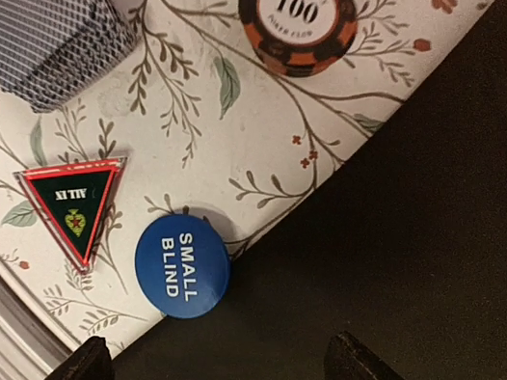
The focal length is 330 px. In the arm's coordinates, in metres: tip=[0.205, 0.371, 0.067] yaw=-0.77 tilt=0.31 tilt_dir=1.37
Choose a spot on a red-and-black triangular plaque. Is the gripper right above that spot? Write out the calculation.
Red-and-black triangular plaque: pixel (68, 194)
Going straight down, the gripper lands at: (237, 281)
Error right in the image ≈ -0.086 m
Error up in the image ≈ 0.038 m
Image right, in the arm's axes = (cos(yaw), sin(yaw)) = (cos(-0.77), sin(-0.77)) = (0.718, -0.696)
Image up, in the arm's axes = (-sin(yaw), cos(yaw)) = (0.696, 0.718)
Move = error right × image right + error up × image up = -0.086 × (0.718, -0.696) + 0.038 × (0.696, 0.718) = (-0.035, 0.087) m
New position = tip + move = (0.205, 0.371) + (-0.035, 0.087) = (0.170, 0.458) m
Length of the move = √((-0.035)² + 0.087²) = 0.094 m
Lined up (within 0.02 m)? 0.094 ≥ 0.02, so no
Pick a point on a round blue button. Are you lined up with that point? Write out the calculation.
Round blue button: pixel (181, 255)
Going straight down, the gripper lands at: (237, 281)
Error right in the image ≈ -0.025 m
Error up in the image ≈ 0.012 m
Image right, in the arm's axes = (cos(yaw), sin(yaw)) = (cos(-0.77), sin(-0.77)) = (0.718, -0.696)
Image up, in the arm's axes = (-sin(yaw), cos(yaw)) = (0.696, 0.718)
Move = error right × image right + error up × image up = -0.025 × (0.718, -0.696) + 0.012 × (0.696, 0.718) = (-0.010, 0.026) m
New position = tip + move = (0.205, 0.371) + (-0.010, 0.026) = (0.195, 0.397) m
Length of the move = √((-0.010)² + 0.026²) = 0.028 m
Lined up (within 0.02 m)? 0.028 ≥ 0.02, so no
